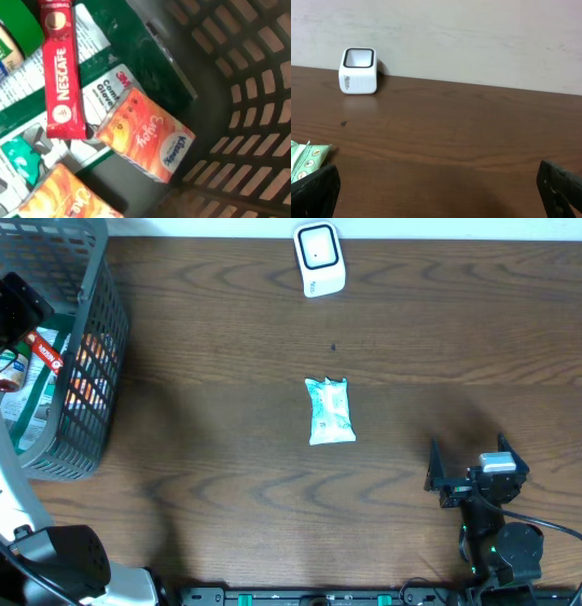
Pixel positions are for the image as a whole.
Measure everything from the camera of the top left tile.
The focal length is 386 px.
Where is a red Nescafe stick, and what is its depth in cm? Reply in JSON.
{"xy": [61, 52], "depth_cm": 33.8}
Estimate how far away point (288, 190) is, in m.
0.22
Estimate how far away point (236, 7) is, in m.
0.30
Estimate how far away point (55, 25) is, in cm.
34.2
